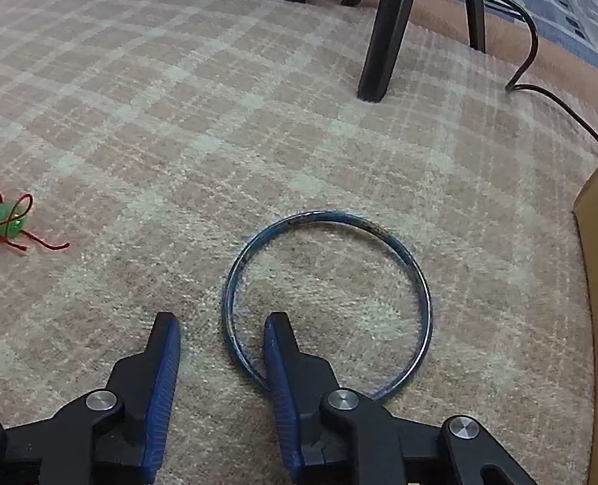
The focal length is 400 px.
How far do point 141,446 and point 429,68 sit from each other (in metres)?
0.24

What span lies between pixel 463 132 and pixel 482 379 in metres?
0.12

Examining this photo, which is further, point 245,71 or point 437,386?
point 245,71

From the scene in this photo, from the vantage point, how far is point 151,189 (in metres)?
0.15

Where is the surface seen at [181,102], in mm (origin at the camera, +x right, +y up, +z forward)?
(-56, 69, 182)

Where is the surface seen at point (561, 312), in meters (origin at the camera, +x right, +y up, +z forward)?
(0.107, -0.029, 0.135)

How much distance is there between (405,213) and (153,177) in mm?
101

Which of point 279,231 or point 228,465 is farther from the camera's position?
point 279,231

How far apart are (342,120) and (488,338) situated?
117 millimetres

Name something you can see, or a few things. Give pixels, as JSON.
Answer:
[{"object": "dark blue bangle", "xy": [329, 302]}]

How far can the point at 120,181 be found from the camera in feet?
0.49

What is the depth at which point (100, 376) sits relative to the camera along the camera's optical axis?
105 millimetres

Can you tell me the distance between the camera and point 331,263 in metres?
0.14

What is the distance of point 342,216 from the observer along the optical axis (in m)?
0.15

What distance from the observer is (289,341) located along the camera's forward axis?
10.2 centimetres

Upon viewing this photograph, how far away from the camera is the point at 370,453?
66 millimetres

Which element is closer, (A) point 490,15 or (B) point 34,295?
(B) point 34,295

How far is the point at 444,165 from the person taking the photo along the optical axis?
173 millimetres
